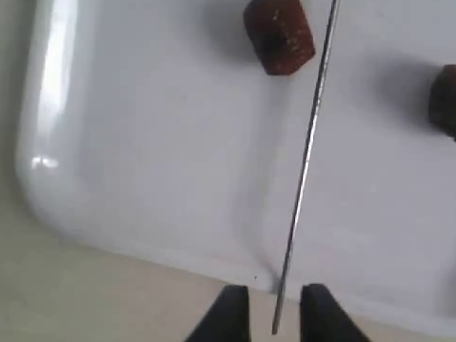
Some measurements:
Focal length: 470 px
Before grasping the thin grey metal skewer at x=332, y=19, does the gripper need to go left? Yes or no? No.
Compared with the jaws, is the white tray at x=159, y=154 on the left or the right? Left, as far as I can tell.
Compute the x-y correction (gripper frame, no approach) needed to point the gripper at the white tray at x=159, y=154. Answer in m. The gripper should go 0.04 m to the left and 0.02 m up.
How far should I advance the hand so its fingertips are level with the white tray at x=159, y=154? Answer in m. Roughly 0.08 m.
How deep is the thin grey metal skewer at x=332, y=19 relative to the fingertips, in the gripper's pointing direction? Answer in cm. 8 cm along the approach axis.
